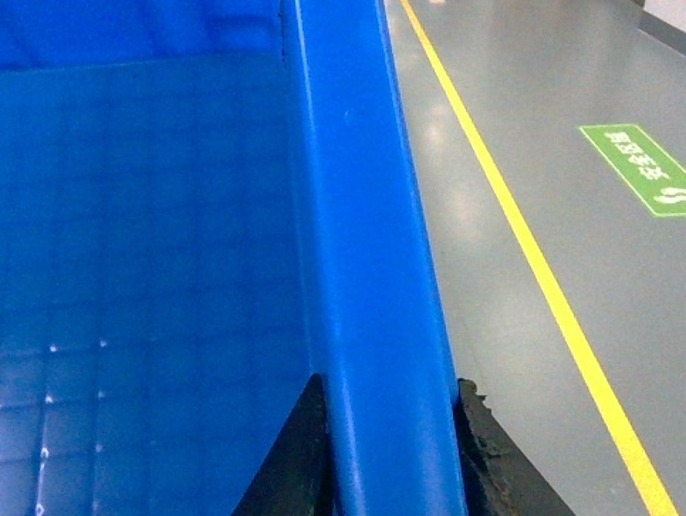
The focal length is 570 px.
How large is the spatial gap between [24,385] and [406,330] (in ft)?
0.690

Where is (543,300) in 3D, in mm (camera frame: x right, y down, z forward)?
(592, 126, 1702)

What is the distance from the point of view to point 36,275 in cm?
24.7

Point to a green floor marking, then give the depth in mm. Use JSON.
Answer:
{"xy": [654, 169], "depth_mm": 2211}

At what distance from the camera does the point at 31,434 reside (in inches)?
8.78

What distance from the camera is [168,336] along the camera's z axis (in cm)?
23.7

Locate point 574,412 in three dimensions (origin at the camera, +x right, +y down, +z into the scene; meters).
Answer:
(0.555, 0.372, 1.380)

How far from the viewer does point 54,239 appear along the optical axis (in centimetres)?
25.3

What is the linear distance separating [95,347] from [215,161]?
9.8 centimetres

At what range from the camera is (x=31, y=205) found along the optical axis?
0.846 feet

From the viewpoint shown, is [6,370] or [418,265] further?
[6,370]

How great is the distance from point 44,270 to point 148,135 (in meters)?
0.078

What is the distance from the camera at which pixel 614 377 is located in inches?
58.04

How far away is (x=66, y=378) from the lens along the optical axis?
0.231 metres

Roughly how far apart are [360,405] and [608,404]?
1513mm

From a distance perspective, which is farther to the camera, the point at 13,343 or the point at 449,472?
the point at 13,343

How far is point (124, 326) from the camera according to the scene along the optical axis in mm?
239
